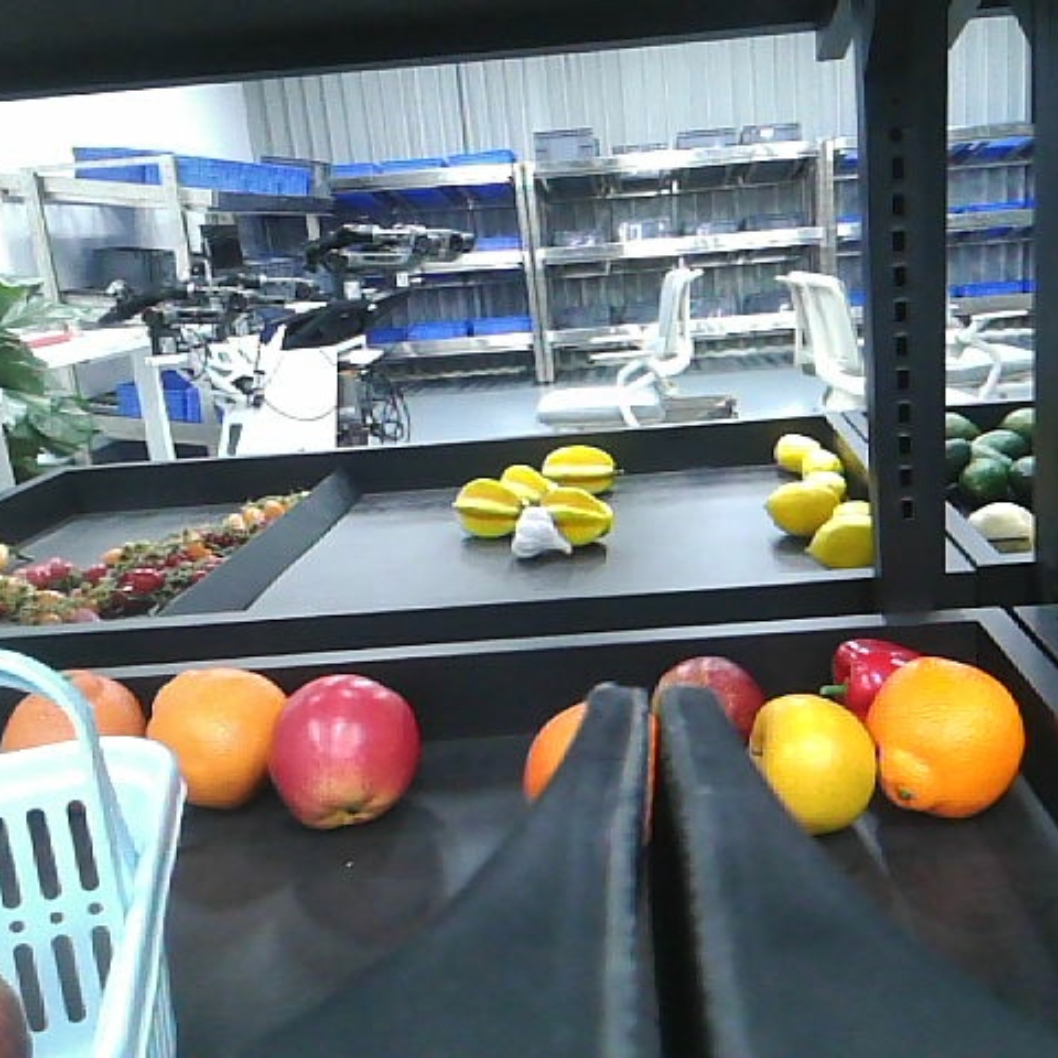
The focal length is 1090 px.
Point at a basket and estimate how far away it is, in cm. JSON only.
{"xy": [65, 832], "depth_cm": 50.8}
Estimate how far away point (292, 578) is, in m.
1.25
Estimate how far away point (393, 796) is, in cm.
71.7
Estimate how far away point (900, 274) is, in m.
0.79
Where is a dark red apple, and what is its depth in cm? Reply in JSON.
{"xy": [735, 677], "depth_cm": 74.8}
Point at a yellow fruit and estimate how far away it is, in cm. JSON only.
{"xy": [486, 505], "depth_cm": 132.4}
